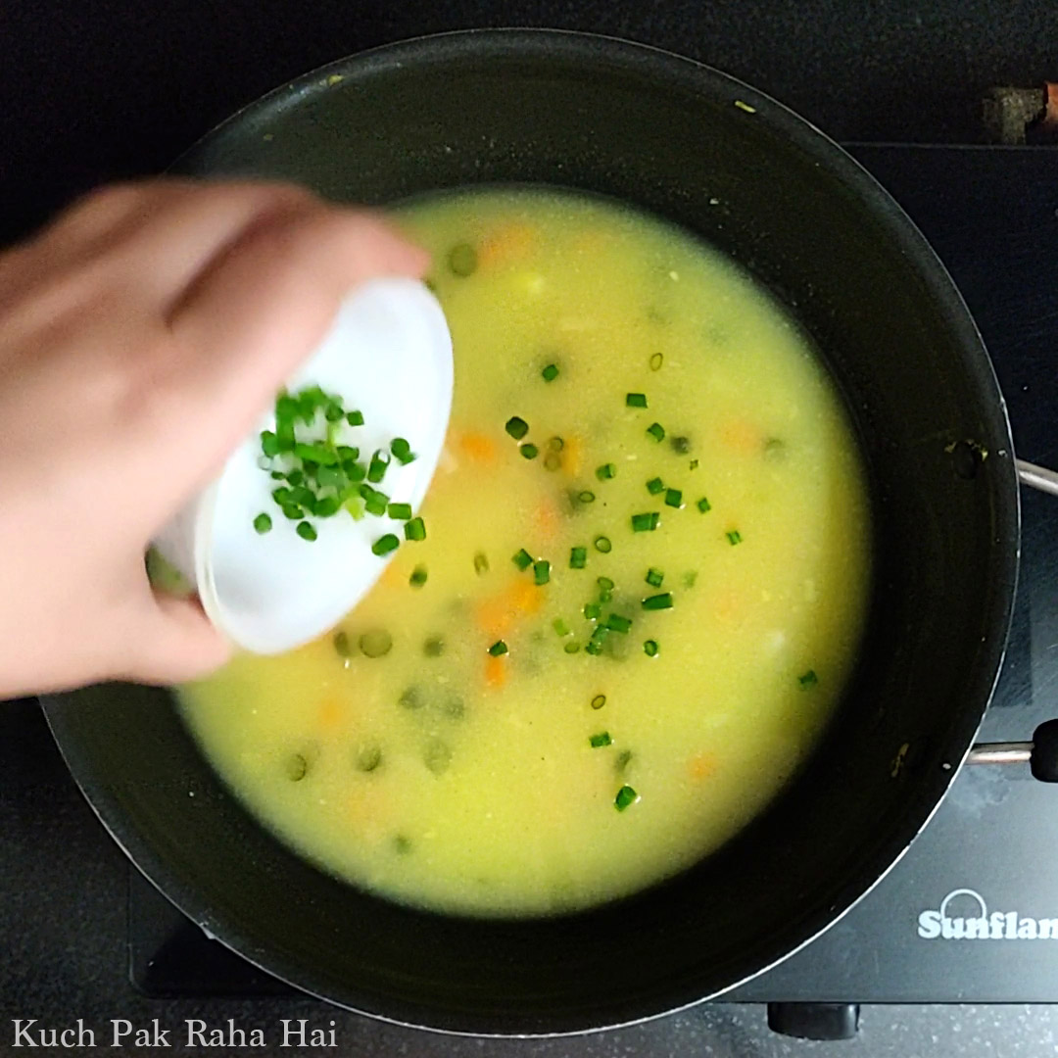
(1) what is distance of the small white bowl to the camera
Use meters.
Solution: 0.447m.
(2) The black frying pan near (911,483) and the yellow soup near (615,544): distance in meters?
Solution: 0.078m.
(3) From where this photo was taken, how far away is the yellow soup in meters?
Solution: 0.495m.
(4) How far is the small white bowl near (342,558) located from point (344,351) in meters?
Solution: 0.049m.
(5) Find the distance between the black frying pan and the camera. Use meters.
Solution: 0.486m.
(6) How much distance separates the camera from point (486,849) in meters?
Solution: 0.494m.
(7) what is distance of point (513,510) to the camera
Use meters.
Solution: 0.494m.
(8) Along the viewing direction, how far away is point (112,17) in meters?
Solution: 0.499m.
